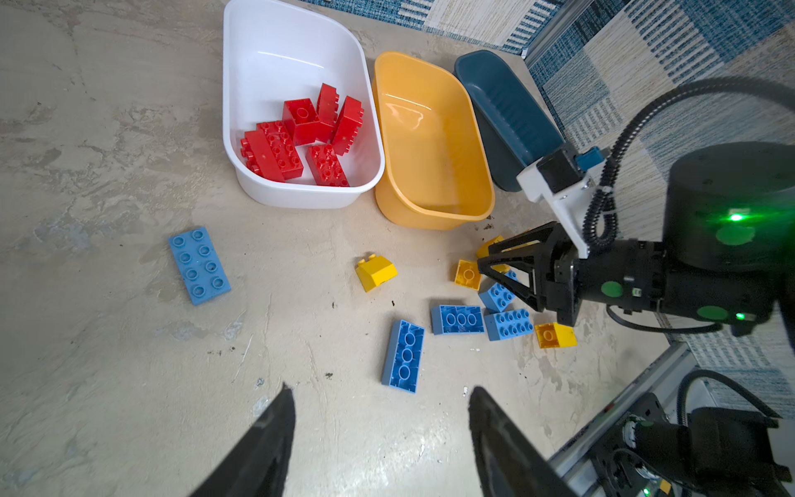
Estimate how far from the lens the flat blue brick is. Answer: Approximately 25.7 centimetres
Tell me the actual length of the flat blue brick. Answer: Approximately 6.4 centimetres
